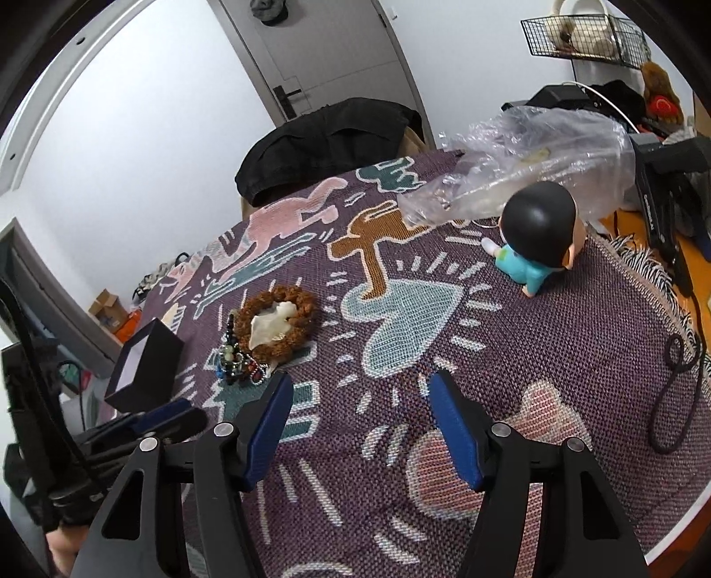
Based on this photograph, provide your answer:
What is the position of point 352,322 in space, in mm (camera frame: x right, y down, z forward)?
(-7, 15, 248)

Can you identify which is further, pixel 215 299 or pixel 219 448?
pixel 215 299

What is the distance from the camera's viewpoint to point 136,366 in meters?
0.32

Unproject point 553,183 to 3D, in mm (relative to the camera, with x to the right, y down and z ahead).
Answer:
(137, -86, 144)

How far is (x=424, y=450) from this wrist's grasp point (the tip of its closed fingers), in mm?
66

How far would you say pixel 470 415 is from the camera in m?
0.07

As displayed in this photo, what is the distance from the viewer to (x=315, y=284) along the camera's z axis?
31.1 centimetres

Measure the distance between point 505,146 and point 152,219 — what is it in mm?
2115

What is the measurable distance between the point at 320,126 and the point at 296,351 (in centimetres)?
60.8

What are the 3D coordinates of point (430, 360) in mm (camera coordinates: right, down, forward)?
(51, 39, 191)

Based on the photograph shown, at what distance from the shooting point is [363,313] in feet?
0.82

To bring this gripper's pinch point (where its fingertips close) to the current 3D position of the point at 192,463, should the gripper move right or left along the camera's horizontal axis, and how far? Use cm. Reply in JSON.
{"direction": "left", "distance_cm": 5.0}

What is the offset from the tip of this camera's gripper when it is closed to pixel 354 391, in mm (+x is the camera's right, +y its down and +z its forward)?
(-5, 27, 70)

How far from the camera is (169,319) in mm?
427

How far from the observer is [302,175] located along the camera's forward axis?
2.044 ft

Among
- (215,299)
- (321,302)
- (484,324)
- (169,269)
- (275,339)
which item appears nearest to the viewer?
(484,324)

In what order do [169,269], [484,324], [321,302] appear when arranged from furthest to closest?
[169,269] → [321,302] → [484,324]

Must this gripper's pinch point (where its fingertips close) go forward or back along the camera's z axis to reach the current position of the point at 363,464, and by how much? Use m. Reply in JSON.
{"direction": "forward", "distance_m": 0.025}

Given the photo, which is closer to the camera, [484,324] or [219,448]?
[219,448]

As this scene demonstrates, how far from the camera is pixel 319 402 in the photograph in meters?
0.20

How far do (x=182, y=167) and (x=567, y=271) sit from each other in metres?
1.95

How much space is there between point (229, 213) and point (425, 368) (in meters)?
1.84

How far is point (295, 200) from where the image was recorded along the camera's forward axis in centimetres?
46.6

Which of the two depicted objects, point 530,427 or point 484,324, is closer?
point 530,427

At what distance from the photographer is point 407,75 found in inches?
47.40

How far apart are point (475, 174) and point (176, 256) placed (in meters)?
2.13

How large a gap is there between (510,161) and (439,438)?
0.26m
